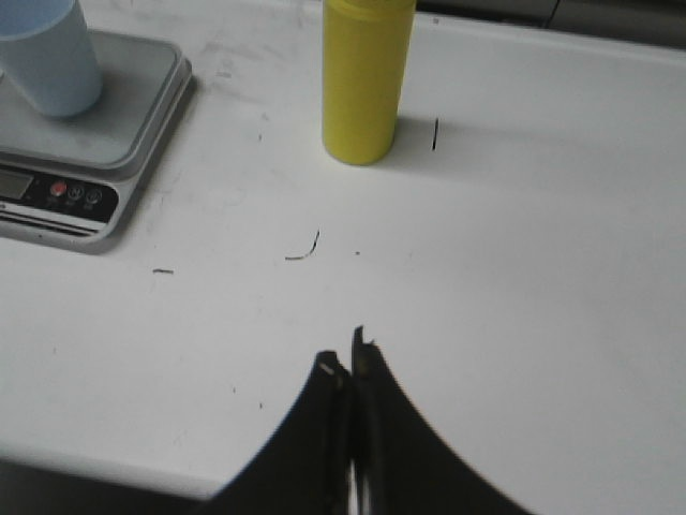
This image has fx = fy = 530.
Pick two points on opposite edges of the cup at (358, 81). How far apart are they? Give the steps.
True size ≈ 5.7 cm
Edges: (322, 81), (401, 82)
Size in the image = √((401 − 322)² + (82 − 81)²) = 79 px
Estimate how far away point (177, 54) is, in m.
0.472
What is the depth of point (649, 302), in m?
0.403
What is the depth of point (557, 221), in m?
0.440
